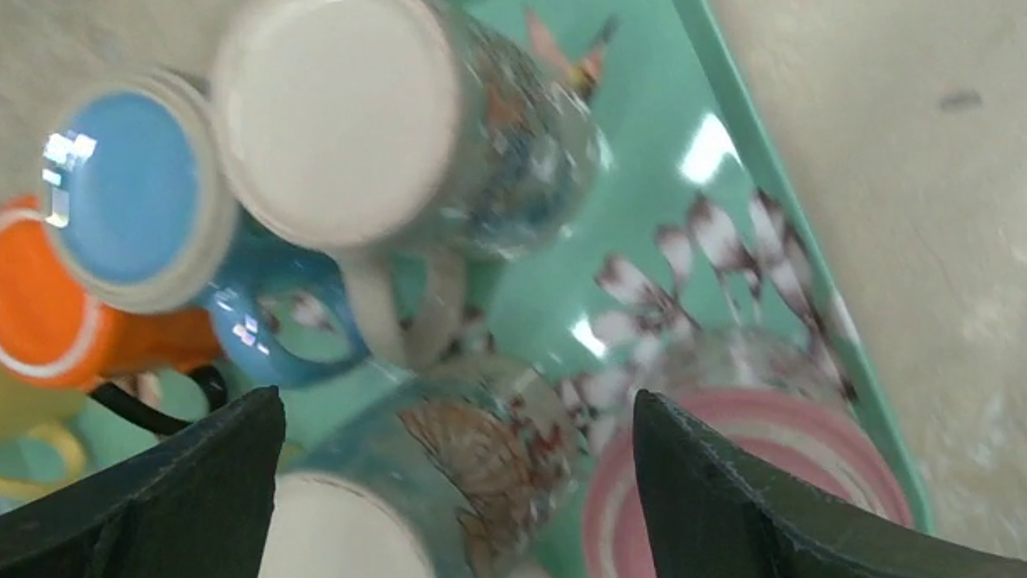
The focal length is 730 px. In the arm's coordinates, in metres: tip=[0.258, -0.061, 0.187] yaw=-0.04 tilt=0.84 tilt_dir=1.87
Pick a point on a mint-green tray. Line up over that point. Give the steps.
Mint-green tray: pixel (715, 98)
Going straight down, the gripper lands at: (611, 322)
Error right in the image ≈ 0.040 m
Error up in the image ≈ 0.092 m
Image right, in the arm's axes = (cos(yaw), sin(yaw)) = (cos(-0.04), sin(-0.04)) = (0.999, -0.040)
Image up, in the arm's axes = (-sin(yaw), cos(yaw)) = (0.040, 0.999)
Move = error right × image right + error up × image up = 0.040 × (0.999, -0.040) + 0.092 × (0.040, 0.999) = (0.044, 0.090) m
Target = tip + move = (0.258, -0.061) + (0.044, 0.090) = (0.302, 0.029) m
Length of the move = √(0.044² + 0.090²) = 0.100 m
Lined up before the move (within 0.02 m)? 0.100 ≥ 0.02, so no
